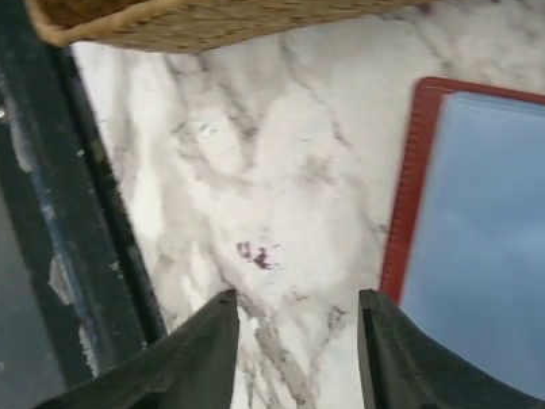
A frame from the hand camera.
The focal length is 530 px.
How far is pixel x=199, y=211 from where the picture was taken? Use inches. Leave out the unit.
10.6

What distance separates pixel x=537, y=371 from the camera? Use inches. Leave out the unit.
5.8

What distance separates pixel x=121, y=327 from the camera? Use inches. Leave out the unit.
13.4

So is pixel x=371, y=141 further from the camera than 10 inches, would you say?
no

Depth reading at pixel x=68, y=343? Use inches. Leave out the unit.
15.5

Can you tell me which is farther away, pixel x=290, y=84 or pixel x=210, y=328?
pixel x=290, y=84

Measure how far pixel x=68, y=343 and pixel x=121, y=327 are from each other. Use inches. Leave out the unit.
3.0

